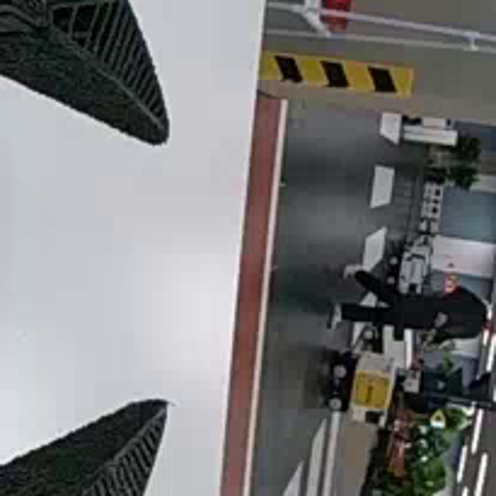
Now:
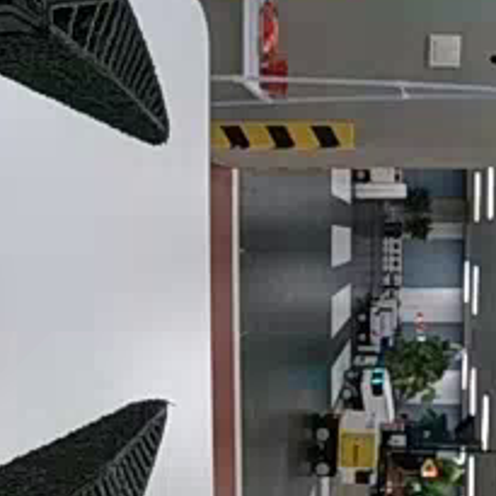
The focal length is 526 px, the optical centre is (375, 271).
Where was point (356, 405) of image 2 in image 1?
[376, 347]
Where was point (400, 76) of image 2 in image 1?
[471, 25]
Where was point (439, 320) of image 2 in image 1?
[469, 273]
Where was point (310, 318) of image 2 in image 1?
[342, 256]
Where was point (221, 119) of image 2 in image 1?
[275, 49]
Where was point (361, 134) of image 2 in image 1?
[420, 82]
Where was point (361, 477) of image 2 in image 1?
[371, 417]
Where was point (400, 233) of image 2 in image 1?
[443, 180]
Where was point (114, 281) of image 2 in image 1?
[132, 272]
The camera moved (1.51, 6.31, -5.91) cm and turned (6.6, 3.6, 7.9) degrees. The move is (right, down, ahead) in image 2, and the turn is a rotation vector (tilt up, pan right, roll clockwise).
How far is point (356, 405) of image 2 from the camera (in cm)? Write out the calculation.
In image 1: (376, 347)
Lens distortion: small
With the camera's turn undone = (376, 347) rotated by (-6.6, -3.6, -7.9) degrees = (358, 412)
Parallax in y = 412 - 405 = 7 px, too small to triangulate
Depth: about 751.4 cm
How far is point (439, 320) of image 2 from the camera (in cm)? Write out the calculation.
In image 1: (469, 273)
Lens distortion: small
With the camera's turn undone = (469, 273) rotated by (-6.6, -3.6, -7.9) degrees = (439, 323)
Parallax in y = 323 - 320 = 3 px, too small to triangulate
Depth: about 1032.0 cm
